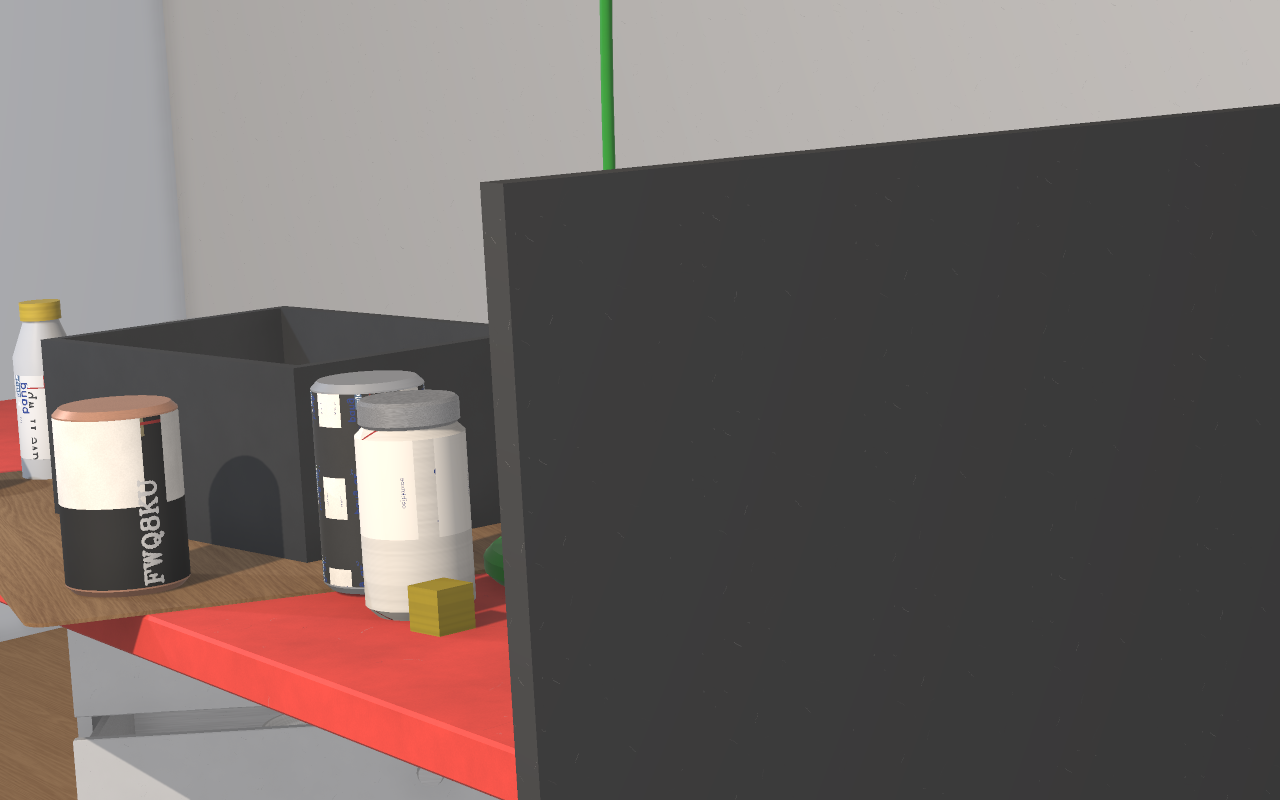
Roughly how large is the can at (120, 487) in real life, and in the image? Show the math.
Physical span ≈ 11.9 cm
Opposite edges: (113, 396), (130, 595)
Apparent span = √((130 − 113)² + (595 − 396)²) = 200 px
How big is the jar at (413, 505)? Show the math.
Physical span ≈ 10.6 cm
Opposite edges: (406, 390), (419, 582)
Apparent span = √((419 − 406)² + (582 − 390)²) = 192 px
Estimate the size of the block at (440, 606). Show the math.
Physical span ≈ 3.5 cm
Opposite edges: (409, 609), (473, 604)
Apparent span = √((473 − 409)² + (609 − 604)²) = 64 px
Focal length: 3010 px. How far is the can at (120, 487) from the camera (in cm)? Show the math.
Depth = focal length × physical span / apparent span = 3010 × 11.9 / 200 = 179.1 cm
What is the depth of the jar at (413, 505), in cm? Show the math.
Depth = focal length × physical span / apparent span = 3010 × 10.6 / 192 = 166.2 cm
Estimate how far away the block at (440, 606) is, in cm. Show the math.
Depth = focal length × physical span / apparent span = 3010 × 3.5 / 64 = 164.6 cm
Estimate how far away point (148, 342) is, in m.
2.089
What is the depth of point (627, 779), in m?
1.369
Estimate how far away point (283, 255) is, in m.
5.620
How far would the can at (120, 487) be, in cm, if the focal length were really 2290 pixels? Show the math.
Depth = focal length × physical span / apparent span = 2290 × 11.9 / 200 = 136.3 cm
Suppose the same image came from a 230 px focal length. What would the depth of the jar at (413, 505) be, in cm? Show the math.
Depth = focal length × physical span / apparent span = 230 × 10.6 / 192 = 12.7 cm
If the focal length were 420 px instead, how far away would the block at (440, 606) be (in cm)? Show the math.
Depth = focal length × physical span / apparent span = 420 × 3.5 / 64 = 23.0 cm
